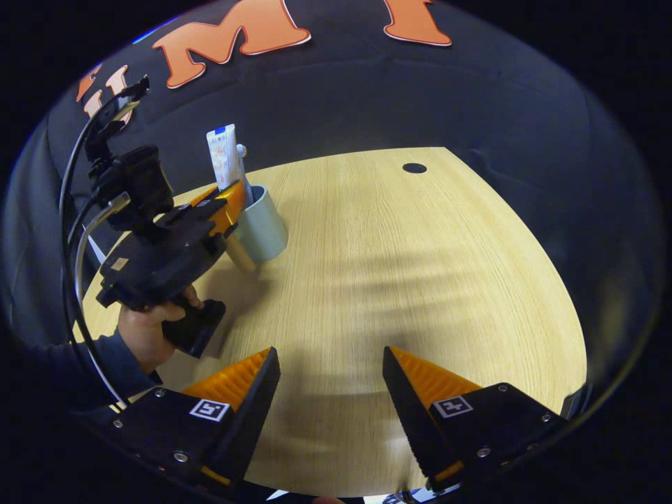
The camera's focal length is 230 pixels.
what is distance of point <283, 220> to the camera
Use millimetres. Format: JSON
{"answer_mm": 376}
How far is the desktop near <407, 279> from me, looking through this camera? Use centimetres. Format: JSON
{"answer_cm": 25.1}
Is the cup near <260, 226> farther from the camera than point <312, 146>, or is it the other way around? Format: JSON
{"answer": "point <312, 146>"}
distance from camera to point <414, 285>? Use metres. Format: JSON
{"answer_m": 0.243}
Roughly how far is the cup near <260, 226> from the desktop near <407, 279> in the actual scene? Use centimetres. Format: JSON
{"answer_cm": 19.6}
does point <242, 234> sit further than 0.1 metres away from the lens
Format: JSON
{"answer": true}
